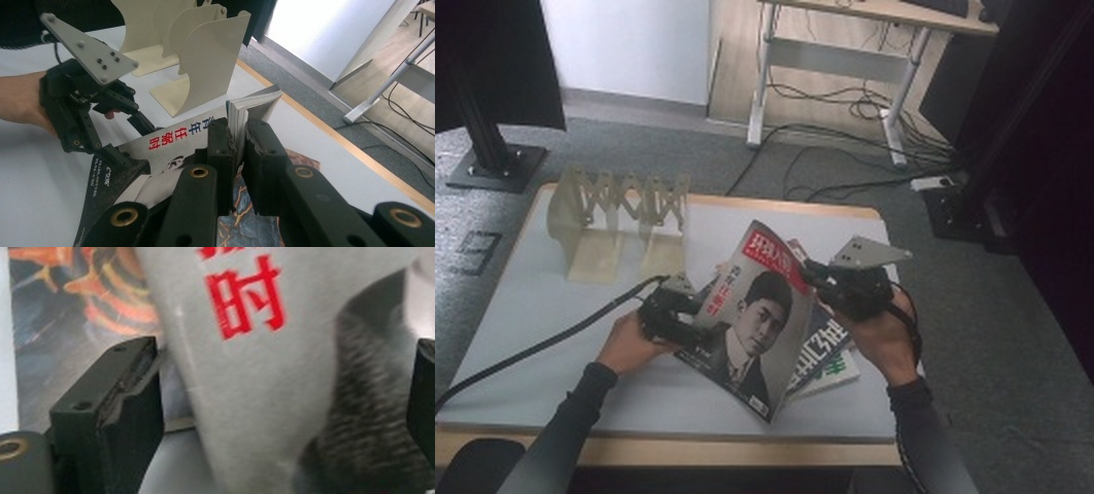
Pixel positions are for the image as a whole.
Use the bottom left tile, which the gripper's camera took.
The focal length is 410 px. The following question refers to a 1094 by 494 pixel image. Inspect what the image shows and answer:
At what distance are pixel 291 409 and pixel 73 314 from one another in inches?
2.89

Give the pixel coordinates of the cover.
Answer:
(314, 335)

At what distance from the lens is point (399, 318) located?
0.10 metres

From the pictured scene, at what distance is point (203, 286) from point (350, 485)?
0.06 meters

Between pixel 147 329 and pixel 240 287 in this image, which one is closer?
pixel 240 287

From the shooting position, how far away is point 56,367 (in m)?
0.12

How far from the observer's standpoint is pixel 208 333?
0.09m

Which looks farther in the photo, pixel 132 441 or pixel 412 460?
pixel 412 460

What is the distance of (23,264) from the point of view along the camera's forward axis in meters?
0.13

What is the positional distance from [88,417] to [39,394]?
0.07 m

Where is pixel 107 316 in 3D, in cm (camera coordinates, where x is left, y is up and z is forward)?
(3.3, 1.6, 12.9)

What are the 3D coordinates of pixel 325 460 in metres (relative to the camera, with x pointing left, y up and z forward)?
(-0.027, -0.022, 0.100)

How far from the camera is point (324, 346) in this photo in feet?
0.33

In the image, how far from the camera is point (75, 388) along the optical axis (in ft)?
0.23

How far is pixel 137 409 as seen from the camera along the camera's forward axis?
0.08 meters

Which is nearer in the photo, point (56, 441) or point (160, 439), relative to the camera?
point (56, 441)

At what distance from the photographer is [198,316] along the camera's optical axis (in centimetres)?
9.3
